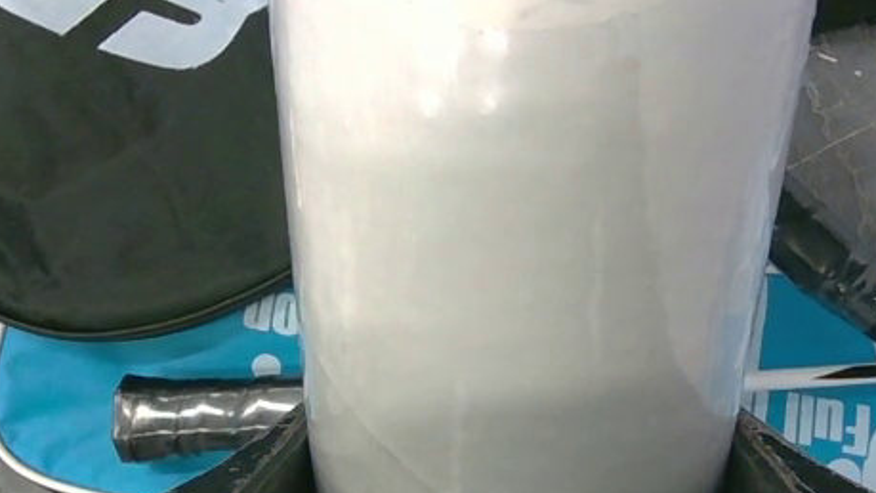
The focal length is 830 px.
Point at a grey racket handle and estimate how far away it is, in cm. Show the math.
Position in the image: (178, 415)
Endpoints: (205, 451), (208, 380)
Apparent size = sqrt((208 - 205)**2 + (451 - 380)**2) = 71 px
True size ~ 2.3 cm
Distance = focal length * true size / apparent size = 830 * 2.3 / 71 = 26.9 cm
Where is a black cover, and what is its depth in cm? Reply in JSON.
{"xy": [60, 161], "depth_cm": 27.6}
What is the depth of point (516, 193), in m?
0.079
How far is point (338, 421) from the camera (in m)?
0.102
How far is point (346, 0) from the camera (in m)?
0.077
